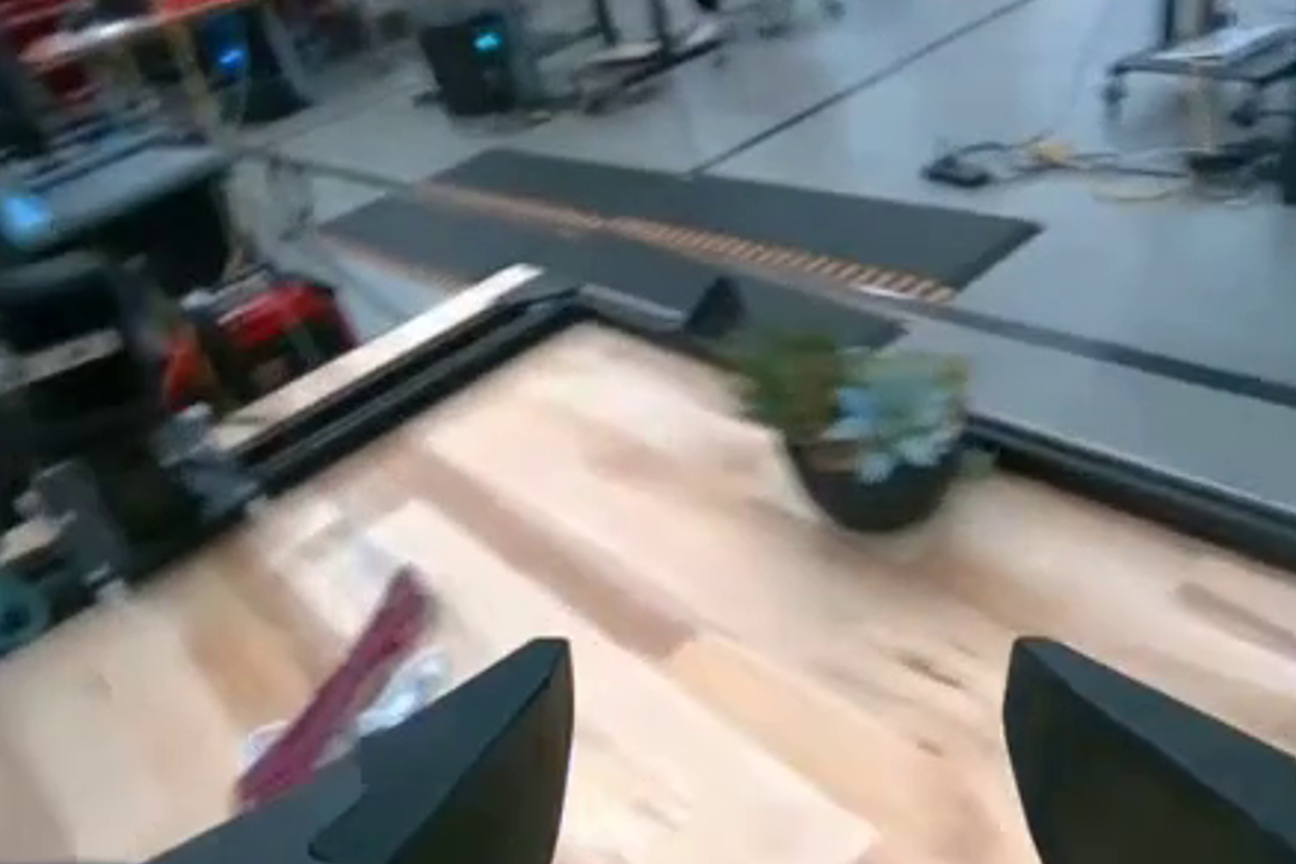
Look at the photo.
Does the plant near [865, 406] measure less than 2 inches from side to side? Nope
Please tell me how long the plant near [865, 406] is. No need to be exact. 5 inches
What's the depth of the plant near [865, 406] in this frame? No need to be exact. 19 inches
